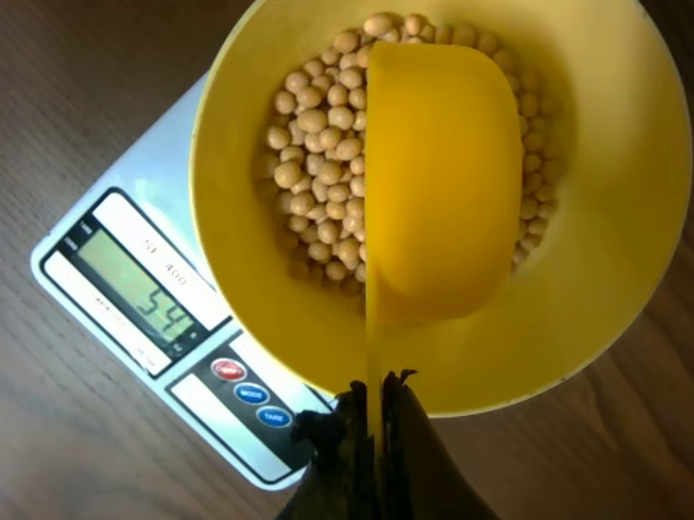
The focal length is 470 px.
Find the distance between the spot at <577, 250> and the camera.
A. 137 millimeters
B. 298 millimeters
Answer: A.
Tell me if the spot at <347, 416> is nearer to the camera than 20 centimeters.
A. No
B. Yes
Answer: B.
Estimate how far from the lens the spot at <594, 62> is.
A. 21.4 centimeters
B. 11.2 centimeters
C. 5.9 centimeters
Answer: B.
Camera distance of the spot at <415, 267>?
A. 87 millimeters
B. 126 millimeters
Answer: A.
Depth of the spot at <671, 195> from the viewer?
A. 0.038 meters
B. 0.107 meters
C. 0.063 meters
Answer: B.
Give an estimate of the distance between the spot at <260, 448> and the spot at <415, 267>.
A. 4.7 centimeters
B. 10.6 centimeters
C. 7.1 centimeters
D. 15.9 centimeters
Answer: D.
